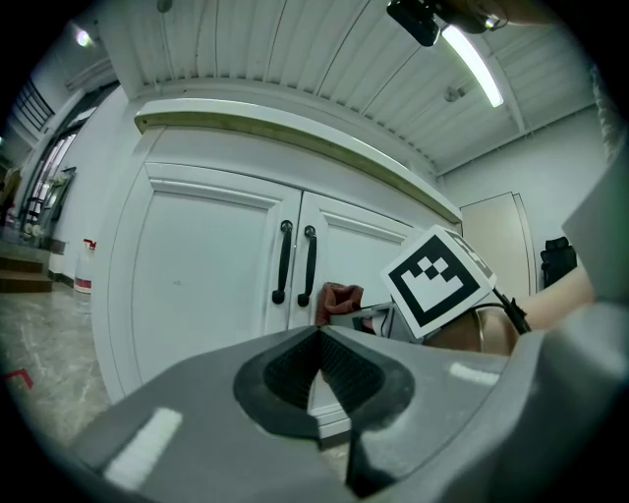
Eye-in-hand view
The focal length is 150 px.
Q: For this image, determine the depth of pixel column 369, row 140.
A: 189.0 cm.
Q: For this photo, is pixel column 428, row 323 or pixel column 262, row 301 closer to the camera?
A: Pixel column 428, row 323.
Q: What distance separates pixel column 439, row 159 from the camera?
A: 206.7 cm.
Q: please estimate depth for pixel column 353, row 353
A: 7.1 cm.
